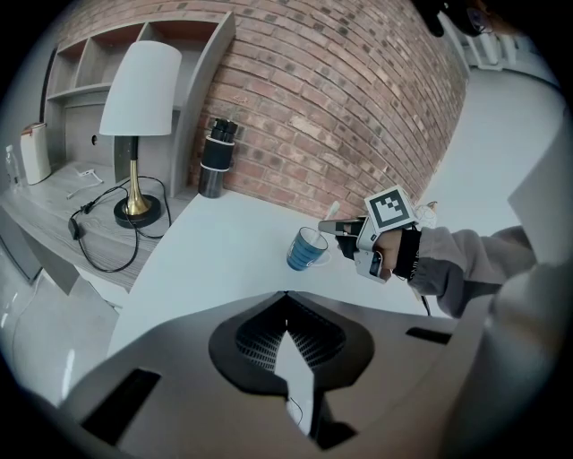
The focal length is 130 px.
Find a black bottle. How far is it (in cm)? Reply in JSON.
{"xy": [215, 158], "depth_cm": 33.7}
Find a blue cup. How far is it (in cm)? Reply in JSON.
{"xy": [306, 249], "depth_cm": 27.6}
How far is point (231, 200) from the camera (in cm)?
46.4
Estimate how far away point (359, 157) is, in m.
0.522
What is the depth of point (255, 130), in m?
0.407
